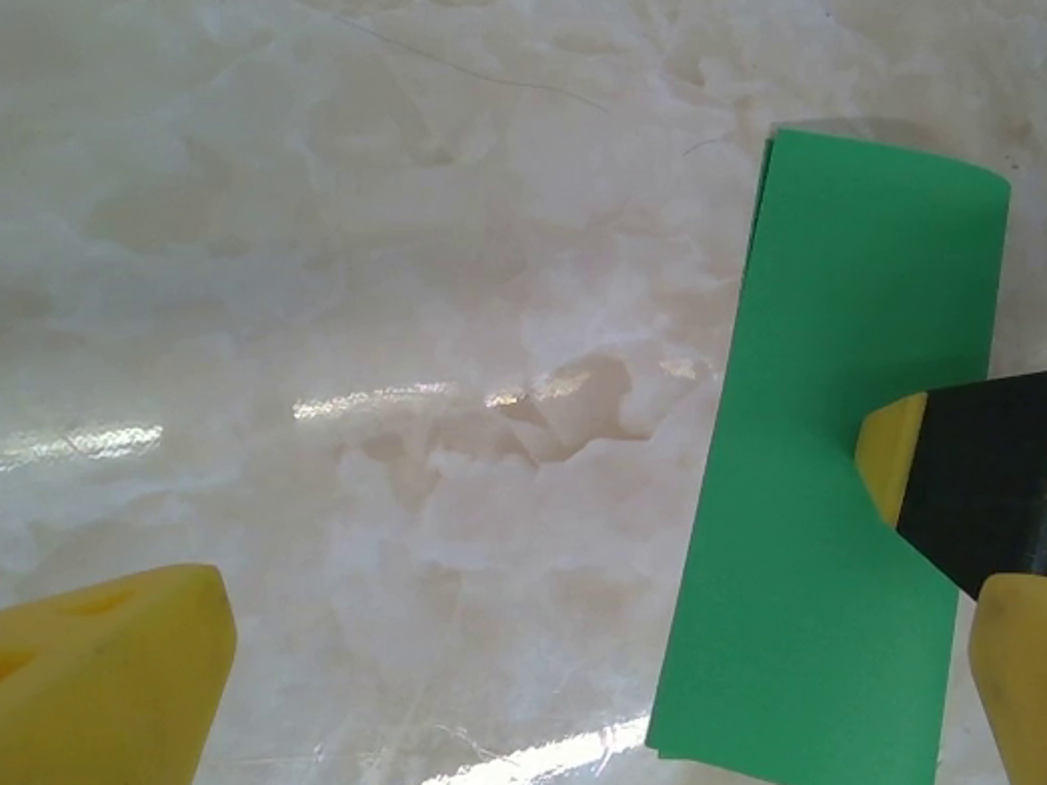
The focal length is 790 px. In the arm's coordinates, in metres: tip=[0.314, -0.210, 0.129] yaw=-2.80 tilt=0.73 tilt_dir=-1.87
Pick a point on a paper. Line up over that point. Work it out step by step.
Paper: at (821, 513)
Going straight down, the gripper lands at: (384, 504)
Gap right in the image ≈ 0.135 m
Gap up in the image ≈ -0.009 m
Image right, in the arm's axes = (cos(yaw), sin(yaw)) = (cos(-2.80), sin(-2.80)) = (-0.942, -0.335)
Image up, in the arm's axes = (-sin(yaw), cos(yaw)) = (0.335, -0.942)
Move = gap right × image right + gap up × image up = 0.135 × (-0.942, -0.335) + (-0.009) × (0.335, -0.942) = (-0.130, -0.037) m
Target = tip + move = (0.314, -0.210) + (-0.130, -0.037) = (0.184, -0.247) m
Length of the move = √((-0.130)² + (-0.037)²) = 0.135 m
Lined up already (within 0.02 m)? 0.135 ≥ 0.02, so no
